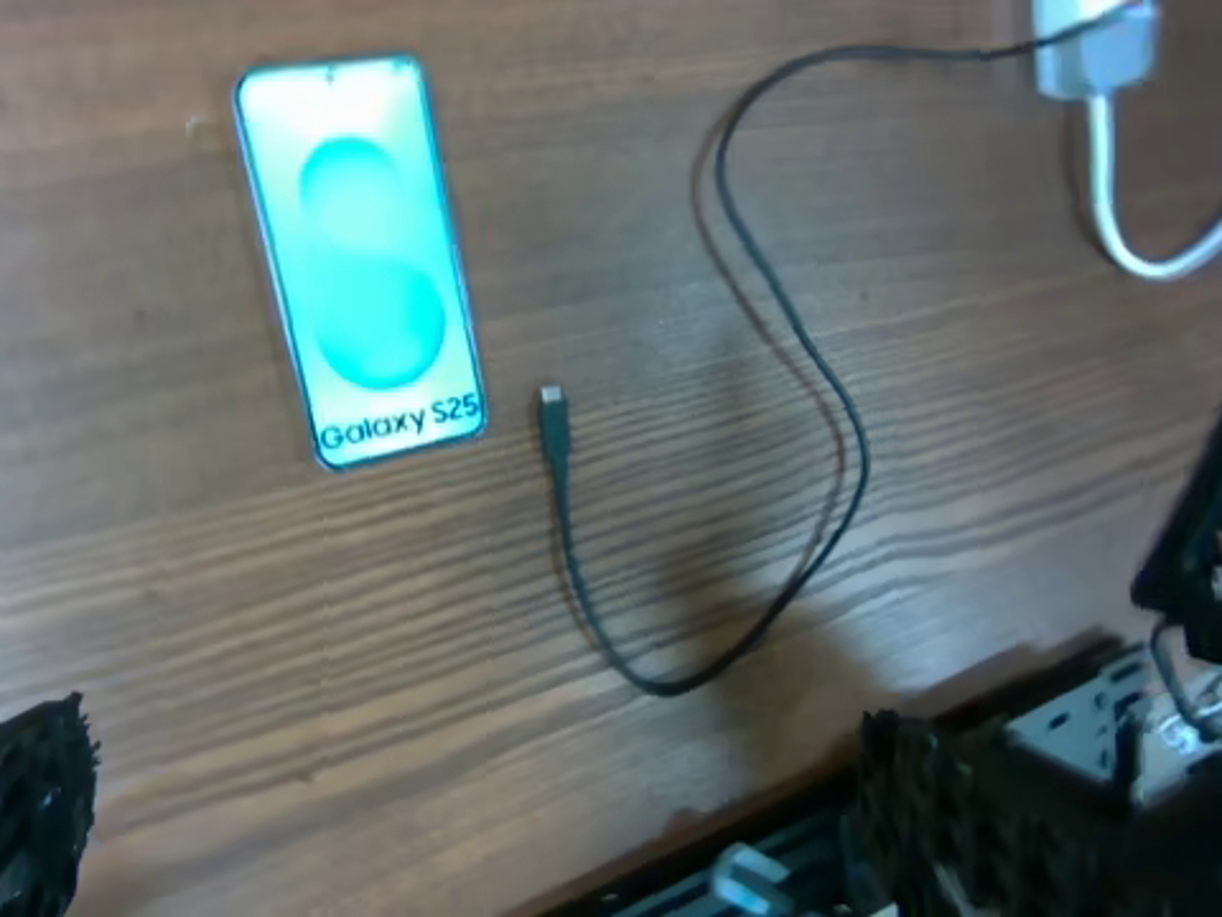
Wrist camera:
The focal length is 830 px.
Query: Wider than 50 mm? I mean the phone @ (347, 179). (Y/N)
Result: Y
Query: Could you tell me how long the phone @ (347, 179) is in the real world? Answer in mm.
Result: 147
